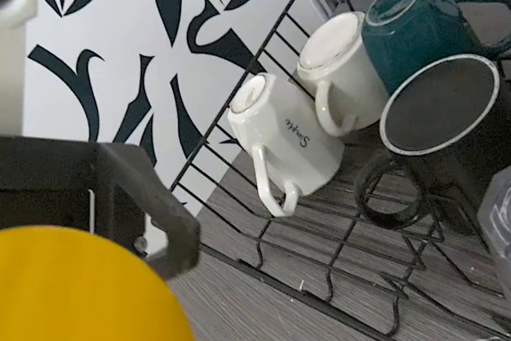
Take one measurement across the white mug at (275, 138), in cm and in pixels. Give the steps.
True size: about 12.2 cm
Opposite edges: (238, 89), (315, 190)
Size in the image = sqrt((315 - 238)^2 + (190 - 89)^2) = 127 px
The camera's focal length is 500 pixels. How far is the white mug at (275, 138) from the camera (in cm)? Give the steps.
Depth = focal length * true size / size in the image = 500 * 12.2 / 127 = 48.0 cm
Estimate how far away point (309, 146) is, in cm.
48.4
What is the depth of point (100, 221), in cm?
22.3
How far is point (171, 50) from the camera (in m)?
0.686
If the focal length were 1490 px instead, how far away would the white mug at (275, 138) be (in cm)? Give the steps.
Depth = focal length * true size / size in the image = 1490 * 12.2 / 127 = 143.1 cm
